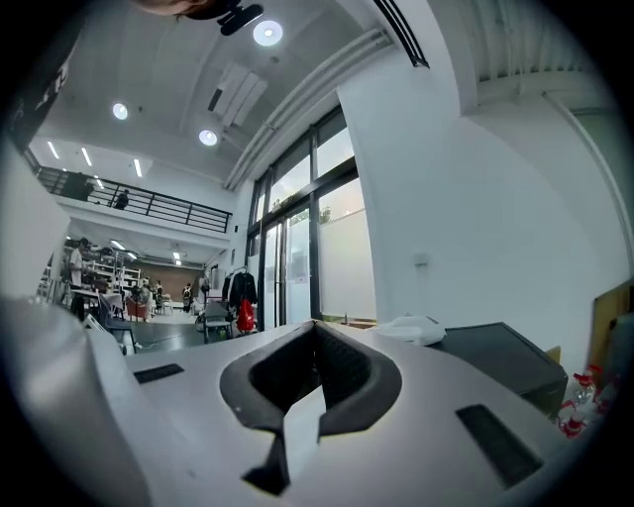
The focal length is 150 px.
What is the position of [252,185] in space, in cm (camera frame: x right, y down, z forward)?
(-202.5, -199.2, 435.5)

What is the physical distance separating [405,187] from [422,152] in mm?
368

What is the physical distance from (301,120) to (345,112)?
4.997 ft

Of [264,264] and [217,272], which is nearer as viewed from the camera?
[264,264]

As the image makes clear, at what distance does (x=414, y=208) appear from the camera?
1.024 m

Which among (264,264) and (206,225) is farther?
(206,225)

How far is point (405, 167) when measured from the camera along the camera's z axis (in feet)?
3.601

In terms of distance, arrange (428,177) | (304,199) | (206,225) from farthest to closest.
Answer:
(206,225)
(304,199)
(428,177)

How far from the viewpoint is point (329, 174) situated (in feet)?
6.911

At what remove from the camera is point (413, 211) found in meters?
1.026

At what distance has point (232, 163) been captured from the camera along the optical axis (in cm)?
457.3

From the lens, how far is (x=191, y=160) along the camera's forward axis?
12.143 ft

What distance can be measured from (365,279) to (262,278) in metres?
2.260

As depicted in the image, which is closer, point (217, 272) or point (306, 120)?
point (306, 120)

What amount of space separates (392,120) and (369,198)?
3.201 feet

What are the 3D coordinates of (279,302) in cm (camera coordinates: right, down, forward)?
(-62.0, 94.0, 245.9)

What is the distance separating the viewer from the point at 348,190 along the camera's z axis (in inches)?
76.85

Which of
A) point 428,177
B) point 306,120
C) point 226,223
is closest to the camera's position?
point 428,177

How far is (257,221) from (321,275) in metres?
2.647

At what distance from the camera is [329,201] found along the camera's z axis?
2.172 meters

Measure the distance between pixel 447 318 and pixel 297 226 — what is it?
2.303 meters

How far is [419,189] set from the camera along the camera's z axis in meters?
1.005

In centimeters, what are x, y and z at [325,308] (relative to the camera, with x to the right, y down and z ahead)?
(12.6, 78.7, 186.5)
